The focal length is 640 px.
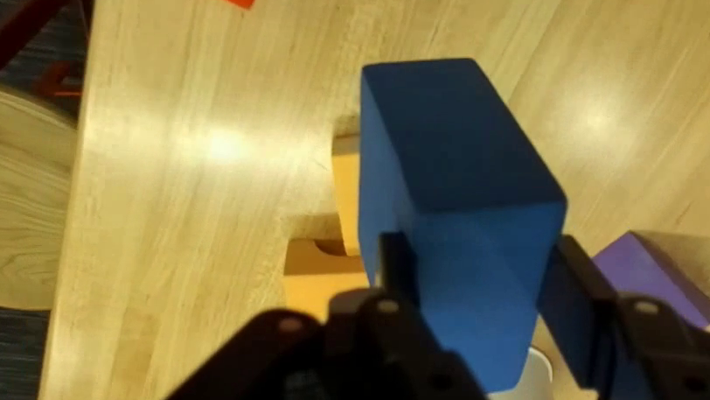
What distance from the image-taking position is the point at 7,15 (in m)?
0.94

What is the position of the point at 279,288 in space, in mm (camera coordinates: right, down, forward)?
(-54, 63, 457)

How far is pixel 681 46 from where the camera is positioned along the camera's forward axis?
1.170 ft

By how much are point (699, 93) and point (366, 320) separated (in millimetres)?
331

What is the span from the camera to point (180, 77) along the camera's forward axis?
0.37 m

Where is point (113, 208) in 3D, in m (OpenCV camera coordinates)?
(-0.157, 0.006, 0.420)

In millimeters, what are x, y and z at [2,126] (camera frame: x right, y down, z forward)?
(-403, -84, 741)

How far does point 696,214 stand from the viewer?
1.370 feet

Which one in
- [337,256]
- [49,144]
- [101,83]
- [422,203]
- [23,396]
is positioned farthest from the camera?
[23,396]

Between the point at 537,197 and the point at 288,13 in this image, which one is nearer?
the point at 537,197

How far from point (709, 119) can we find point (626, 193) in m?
0.07

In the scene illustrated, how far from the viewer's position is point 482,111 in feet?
0.59

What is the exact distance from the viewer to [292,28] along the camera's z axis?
35.5 cm

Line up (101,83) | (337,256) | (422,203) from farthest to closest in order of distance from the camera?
(337,256) > (101,83) > (422,203)

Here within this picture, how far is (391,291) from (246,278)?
0.33 meters

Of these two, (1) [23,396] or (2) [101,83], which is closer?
(2) [101,83]

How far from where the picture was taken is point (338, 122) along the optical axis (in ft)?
1.26

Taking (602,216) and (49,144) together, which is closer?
(602,216)

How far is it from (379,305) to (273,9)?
26.1 centimetres

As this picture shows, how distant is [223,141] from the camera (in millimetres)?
393

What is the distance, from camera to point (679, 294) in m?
0.41

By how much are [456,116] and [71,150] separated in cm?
68.1

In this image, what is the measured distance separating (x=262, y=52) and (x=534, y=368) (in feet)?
0.99
